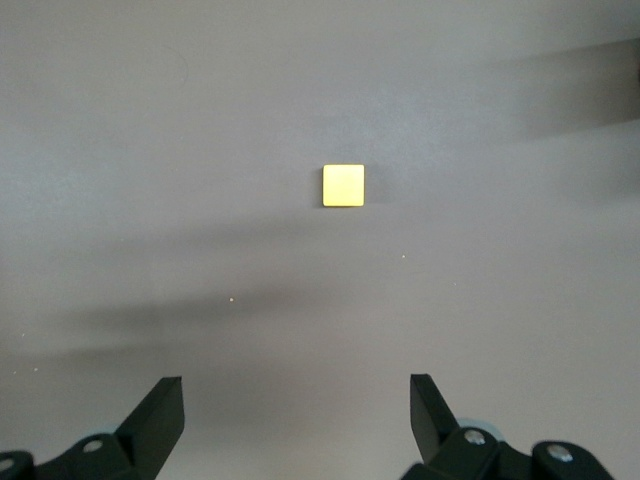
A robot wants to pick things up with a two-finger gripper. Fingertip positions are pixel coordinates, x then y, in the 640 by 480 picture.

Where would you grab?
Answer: [[316, 185], [370, 185]]

